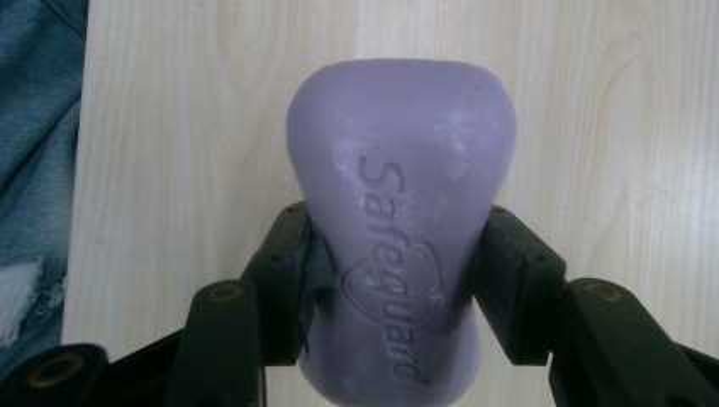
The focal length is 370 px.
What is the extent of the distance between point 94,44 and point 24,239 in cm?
9.2

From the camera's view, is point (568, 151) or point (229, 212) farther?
point (568, 151)

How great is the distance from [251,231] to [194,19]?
0.09 m

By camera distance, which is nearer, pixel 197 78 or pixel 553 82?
pixel 197 78

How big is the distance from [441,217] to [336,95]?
0.03 meters

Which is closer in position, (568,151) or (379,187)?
(379,187)

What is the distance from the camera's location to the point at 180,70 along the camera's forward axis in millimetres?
155

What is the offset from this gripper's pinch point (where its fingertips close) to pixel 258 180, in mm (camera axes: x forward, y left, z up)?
(50, 53, 17)

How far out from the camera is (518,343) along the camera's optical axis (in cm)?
7.3

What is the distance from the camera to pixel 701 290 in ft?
0.67

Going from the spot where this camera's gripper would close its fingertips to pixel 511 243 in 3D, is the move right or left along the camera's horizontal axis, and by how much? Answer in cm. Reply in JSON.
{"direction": "right", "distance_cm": 2.2}

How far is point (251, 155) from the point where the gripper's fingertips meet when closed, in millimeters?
79

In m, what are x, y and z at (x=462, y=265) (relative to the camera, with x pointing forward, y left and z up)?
(0.080, -0.022, -0.014)

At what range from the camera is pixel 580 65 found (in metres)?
0.19

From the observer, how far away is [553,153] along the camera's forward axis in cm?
18.7

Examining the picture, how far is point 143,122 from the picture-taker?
0.15 meters

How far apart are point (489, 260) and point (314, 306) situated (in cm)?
4.1

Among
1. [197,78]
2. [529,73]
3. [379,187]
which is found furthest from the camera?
[529,73]

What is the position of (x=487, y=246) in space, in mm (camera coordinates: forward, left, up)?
(83, -29, -10)

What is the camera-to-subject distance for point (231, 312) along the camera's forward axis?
0.204 ft

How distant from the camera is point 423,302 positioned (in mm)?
79

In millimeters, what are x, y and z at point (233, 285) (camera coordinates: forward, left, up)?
(69, 24, -15)

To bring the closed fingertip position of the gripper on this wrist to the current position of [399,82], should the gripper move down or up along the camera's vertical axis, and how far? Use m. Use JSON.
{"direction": "up", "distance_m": 0.028}

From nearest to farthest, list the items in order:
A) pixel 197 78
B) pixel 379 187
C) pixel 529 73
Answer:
pixel 379 187 → pixel 197 78 → pixel 529 73

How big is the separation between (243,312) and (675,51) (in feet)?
0.84

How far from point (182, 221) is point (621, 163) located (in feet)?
0.72

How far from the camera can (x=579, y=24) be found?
0.616 ft
